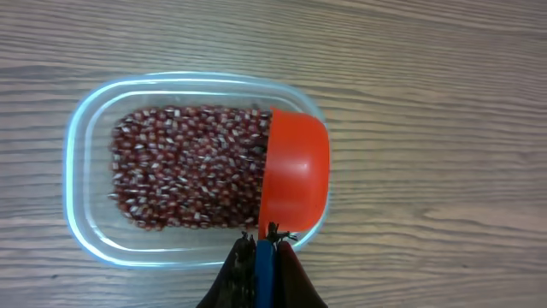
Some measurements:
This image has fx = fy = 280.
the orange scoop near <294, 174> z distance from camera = 125 millimetres
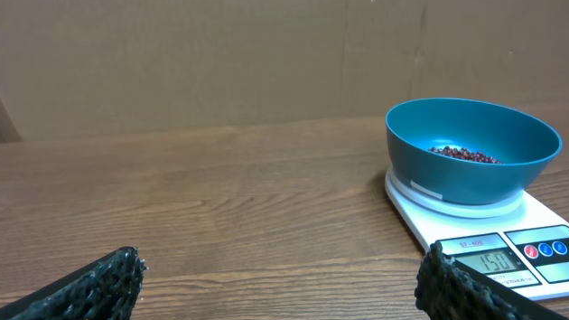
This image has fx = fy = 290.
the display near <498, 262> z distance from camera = 266 millimetres
